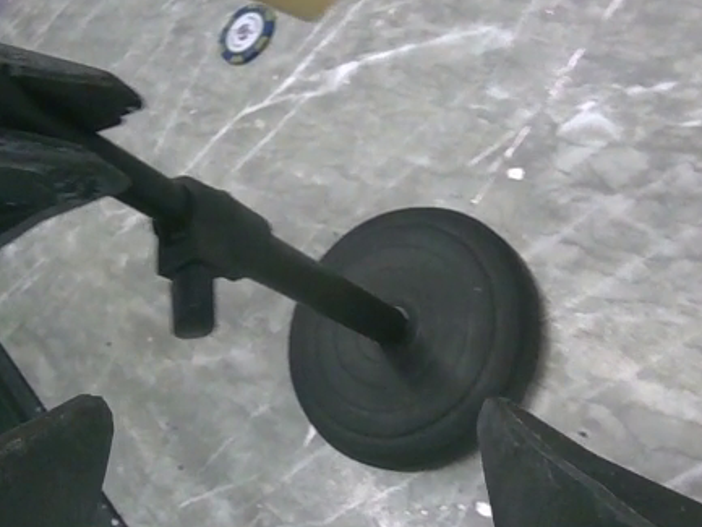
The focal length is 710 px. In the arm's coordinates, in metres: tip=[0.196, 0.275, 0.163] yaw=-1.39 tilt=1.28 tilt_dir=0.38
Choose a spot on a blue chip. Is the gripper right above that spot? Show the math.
Blue chip: pixel (245, 36)
Where the gripper would land: (521, 486)
Gap right in the image: about -0.135 m
Gap up in the image: about 0.273 m
Image right, in the arm's axes = (cos(yaw), sin(yaw)) = (cos(-1.39), sin(-1.39)) = (0.180, -0.984)
Image up, in the arm's axes = (-sin(yaw), cos(yaw)) = (0.984, 0.180)
Move = gap right * image right + gap up * image up = -0.135 * (0.180, -0.984) + 0.273 * (0.984, 0.180) = (0.244, 0.182) m
Target = tip + move = (0.196, 0.275) + (0.244, 0.182) = (0.440, 0.457) m
Distance to move = sqrt(0.244^2 + 0.182^2) = 0.304 m
Lined up (within 0.02 m)? 0.304 >= 0.02, so no
